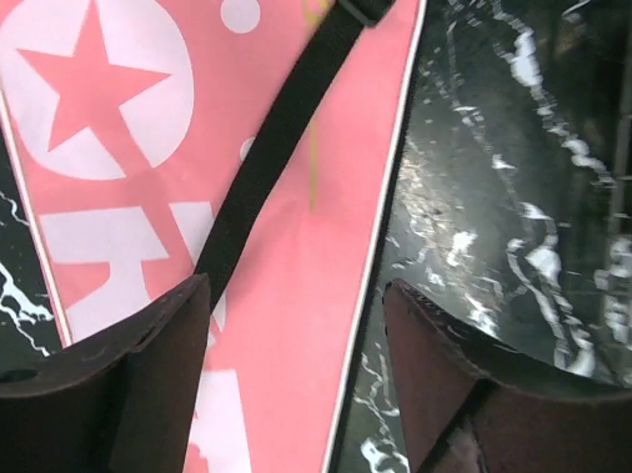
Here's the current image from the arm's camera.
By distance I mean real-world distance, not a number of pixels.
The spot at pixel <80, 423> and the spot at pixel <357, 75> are 0.197 metres apart.
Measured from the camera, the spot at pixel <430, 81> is 0.256 metres away.
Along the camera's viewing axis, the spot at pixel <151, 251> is 0.244 metres out.
